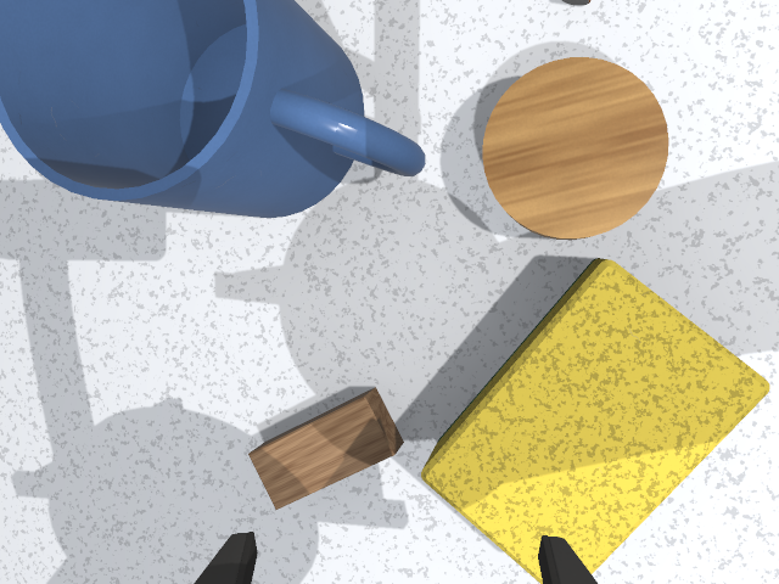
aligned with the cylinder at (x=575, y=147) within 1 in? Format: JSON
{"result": false}
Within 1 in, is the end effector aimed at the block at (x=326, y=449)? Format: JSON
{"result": false}
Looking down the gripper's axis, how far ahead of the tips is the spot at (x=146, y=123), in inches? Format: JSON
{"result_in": 5.8}
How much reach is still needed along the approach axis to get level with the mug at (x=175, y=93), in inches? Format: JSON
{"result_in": 6.8}
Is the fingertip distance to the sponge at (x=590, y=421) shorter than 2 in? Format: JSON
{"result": false}
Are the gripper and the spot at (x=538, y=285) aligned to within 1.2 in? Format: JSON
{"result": false}
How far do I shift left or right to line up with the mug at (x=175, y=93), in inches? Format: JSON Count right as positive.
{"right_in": -3.5}
